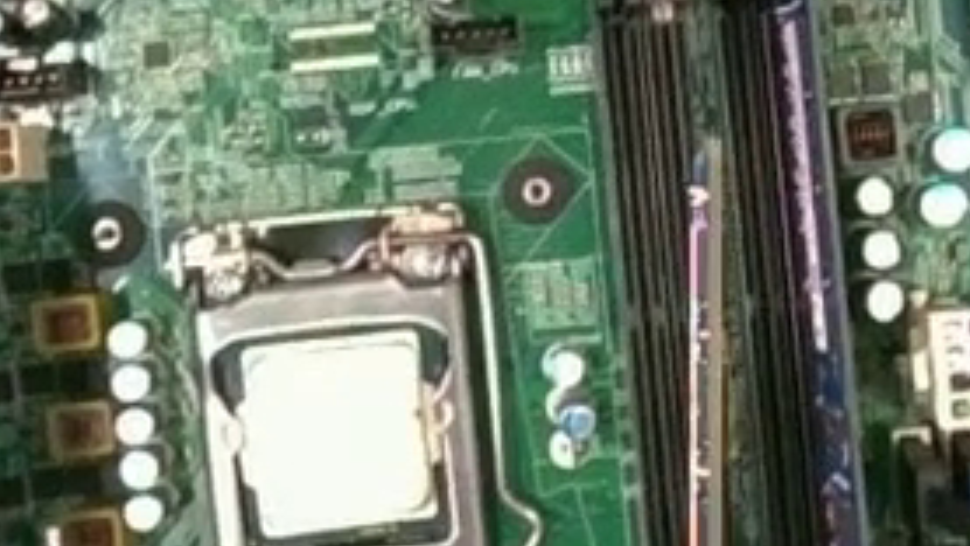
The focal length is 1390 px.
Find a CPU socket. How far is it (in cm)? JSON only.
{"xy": [337, 323], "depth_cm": 23.8}
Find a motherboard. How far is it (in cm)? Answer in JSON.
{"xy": [166, 435], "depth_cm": 24.0}
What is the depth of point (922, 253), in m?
0.24
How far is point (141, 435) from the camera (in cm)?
23.4
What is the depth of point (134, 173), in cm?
24.2
